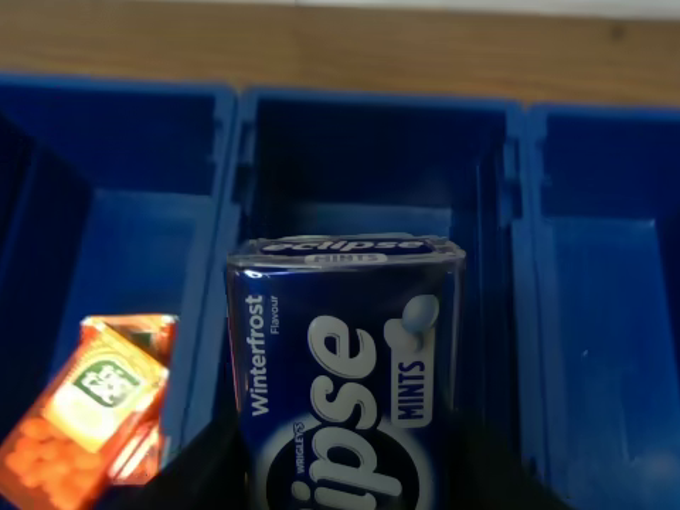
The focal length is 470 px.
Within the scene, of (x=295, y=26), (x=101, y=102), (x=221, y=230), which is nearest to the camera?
(x=221, y=230)

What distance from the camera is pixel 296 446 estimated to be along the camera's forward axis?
0.232ft

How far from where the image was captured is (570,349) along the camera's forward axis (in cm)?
21.0

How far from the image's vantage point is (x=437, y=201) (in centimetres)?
22.1

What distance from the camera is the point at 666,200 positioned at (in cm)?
20.4

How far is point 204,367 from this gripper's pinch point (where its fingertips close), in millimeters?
56

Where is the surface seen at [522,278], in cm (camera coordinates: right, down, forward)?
(5.6, 0.7, 14.0)

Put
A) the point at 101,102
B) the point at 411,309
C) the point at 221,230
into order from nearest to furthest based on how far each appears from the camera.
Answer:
the point at 411,309, the point at 221,230, the point at 101,102

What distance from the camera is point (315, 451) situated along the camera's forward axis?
71 millimetres

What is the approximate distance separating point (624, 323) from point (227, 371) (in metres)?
0.182

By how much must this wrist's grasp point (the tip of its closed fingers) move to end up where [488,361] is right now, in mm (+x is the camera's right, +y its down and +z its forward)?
(48, 6, 63)

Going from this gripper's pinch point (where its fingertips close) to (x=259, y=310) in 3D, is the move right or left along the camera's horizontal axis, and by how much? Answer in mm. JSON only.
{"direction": "left", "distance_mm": 17}

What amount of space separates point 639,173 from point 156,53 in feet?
0.863

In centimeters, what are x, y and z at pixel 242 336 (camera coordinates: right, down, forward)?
(-1.5, 1.3, 7.4)

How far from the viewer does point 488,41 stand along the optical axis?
27.3cm

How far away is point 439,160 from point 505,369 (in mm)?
87

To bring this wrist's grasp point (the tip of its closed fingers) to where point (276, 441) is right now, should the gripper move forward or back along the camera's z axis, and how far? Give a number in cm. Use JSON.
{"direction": "back", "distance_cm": 2.5}

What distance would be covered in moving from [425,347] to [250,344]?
0.091ft

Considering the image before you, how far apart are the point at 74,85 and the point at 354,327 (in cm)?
15.4

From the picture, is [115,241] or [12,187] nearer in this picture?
[12,187]

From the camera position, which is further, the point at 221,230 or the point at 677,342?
the point at 677,342

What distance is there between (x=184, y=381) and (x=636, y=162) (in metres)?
0.184

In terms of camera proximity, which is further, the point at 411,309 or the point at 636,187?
the point at 636,187

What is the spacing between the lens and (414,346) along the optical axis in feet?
0.239

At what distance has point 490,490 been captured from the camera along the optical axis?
60 mm

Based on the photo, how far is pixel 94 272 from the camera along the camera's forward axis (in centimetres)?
22.5

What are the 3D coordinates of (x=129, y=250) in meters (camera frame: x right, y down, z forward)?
(-0.101, -0.002, 0.228)
